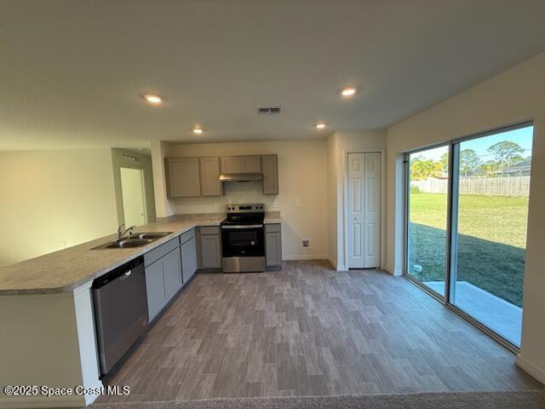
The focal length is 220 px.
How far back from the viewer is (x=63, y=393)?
63.5 inches

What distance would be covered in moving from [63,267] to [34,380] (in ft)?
2.55

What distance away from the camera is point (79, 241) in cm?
498

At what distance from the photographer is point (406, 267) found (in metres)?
3.65

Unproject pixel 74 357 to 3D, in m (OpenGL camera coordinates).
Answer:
(-1.40, -1.08, -1.59)

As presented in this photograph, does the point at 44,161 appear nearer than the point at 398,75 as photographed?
No

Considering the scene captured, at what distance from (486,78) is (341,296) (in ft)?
9.08

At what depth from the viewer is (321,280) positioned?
358 cm

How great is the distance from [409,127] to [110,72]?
3498 mm

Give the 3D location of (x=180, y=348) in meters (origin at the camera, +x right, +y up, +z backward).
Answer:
(-0.89, -1.39, -2.15)

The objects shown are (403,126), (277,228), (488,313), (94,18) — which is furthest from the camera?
(277,228)

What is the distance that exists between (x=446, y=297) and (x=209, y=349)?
9.23 feet

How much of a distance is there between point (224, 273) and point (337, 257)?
204 centimetres

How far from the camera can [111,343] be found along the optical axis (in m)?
1.85

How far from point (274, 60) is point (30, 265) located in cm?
256

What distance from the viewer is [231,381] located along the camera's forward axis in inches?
69.2

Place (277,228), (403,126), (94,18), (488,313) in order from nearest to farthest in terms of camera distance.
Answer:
1. (94,18)
2. (488,313)
3. (403,126)
4. (277,228)

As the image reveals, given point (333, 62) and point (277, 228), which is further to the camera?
point (277, 228)

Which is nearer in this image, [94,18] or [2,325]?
[94,18]

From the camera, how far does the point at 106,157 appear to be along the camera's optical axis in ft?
15.7

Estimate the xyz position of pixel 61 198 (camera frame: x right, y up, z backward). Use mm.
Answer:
(-4518, 137, -4805)

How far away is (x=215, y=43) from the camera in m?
1.38

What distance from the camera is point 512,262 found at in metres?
2.07
